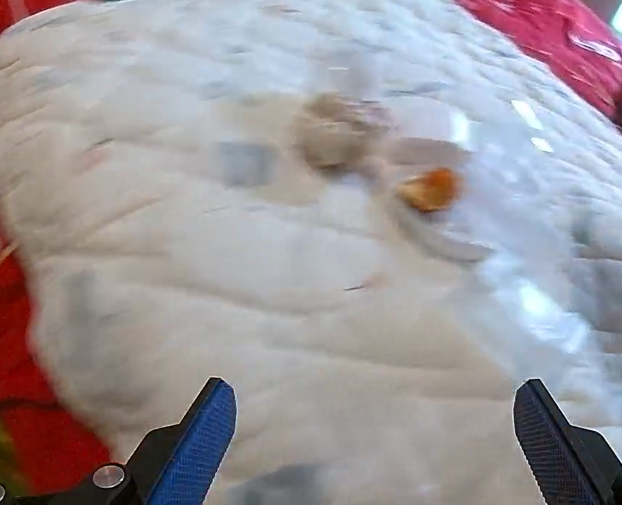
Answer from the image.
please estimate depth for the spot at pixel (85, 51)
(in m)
0.337 m.
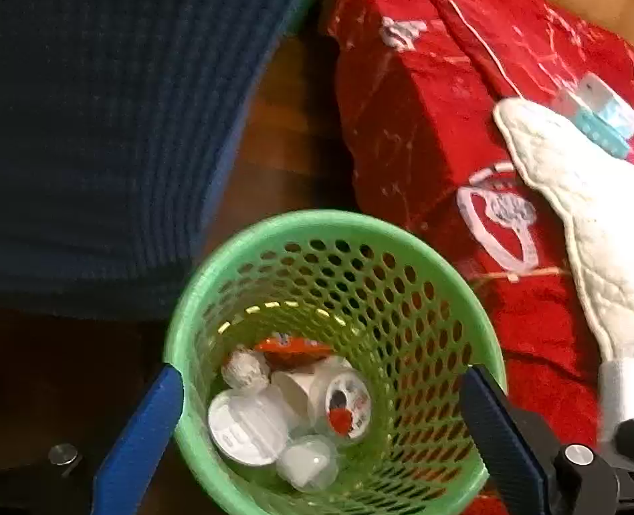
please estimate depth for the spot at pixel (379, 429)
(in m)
0.467 m.
